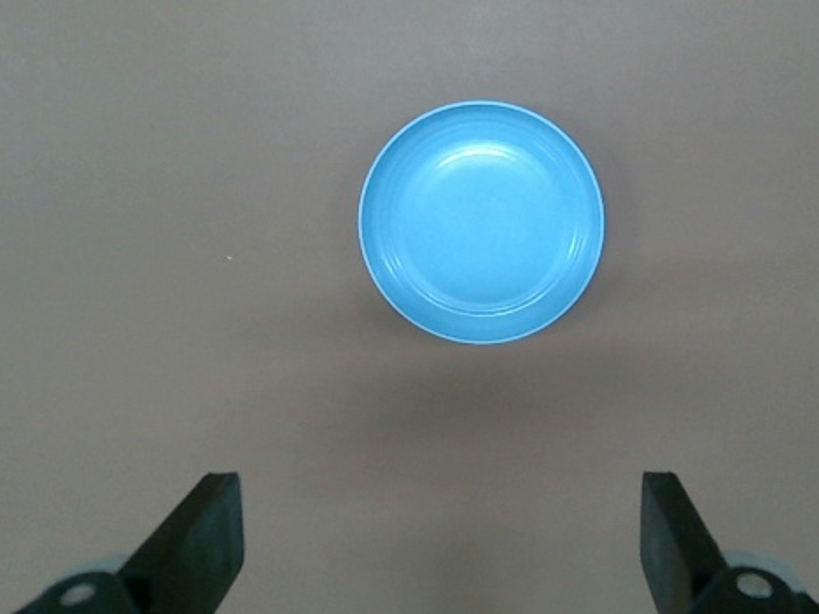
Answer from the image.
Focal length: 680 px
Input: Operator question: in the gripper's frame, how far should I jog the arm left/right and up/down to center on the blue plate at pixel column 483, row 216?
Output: Right by 0.7 centimeters, up by 4.0 centimeters.
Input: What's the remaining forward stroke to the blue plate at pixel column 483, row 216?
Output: 40.0 centimeters.
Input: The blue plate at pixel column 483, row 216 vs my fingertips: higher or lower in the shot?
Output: Higher.
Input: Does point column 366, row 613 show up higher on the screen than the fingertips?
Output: No.
